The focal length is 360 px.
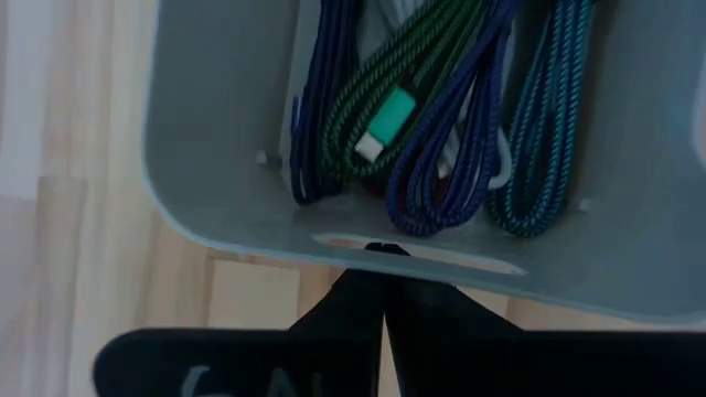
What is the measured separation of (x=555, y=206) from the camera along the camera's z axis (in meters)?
0.139

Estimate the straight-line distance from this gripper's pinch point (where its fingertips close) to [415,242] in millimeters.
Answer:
30

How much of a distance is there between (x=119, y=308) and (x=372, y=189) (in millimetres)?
139

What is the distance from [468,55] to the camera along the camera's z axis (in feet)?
0.406

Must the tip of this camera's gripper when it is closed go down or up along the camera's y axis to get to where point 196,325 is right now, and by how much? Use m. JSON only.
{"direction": "down", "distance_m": 0.040}

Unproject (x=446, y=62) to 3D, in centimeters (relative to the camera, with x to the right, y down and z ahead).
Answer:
(3.2, -5.0, 12.7)

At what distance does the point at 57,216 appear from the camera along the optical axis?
176 mm

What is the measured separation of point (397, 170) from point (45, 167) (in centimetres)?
17.7

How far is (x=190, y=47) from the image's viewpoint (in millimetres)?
97

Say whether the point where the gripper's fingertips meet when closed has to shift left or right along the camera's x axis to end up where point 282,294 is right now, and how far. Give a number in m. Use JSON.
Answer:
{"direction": "left", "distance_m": 0.044}

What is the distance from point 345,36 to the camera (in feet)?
0.470

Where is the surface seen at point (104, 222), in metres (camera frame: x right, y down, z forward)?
(-0.124, 0.009, 0.174)

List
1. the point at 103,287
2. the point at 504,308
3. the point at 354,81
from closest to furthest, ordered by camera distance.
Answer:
1. the point at 354,81
2. the point at 504,308
3. the point at 103,287

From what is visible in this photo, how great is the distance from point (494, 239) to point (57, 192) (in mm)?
208

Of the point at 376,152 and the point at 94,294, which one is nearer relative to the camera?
the point at 376,152

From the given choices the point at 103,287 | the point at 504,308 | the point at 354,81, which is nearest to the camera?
the point at 354,81

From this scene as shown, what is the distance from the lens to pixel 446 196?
131mm

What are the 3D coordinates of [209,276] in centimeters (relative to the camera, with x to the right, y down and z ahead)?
(-7.0, 3.5, 16.9)

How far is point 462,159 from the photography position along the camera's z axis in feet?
0.425

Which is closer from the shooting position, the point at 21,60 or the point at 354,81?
the point at 354,81

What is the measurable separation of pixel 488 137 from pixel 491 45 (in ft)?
0.106

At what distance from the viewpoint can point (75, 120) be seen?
0.572ft

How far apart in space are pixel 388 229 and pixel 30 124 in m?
0.187

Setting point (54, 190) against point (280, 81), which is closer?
point (280, 81)

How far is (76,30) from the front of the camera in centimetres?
17.3

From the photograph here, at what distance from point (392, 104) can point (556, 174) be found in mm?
70

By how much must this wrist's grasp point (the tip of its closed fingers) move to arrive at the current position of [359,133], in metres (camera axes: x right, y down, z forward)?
(-0.009, -0.044, 0.020)
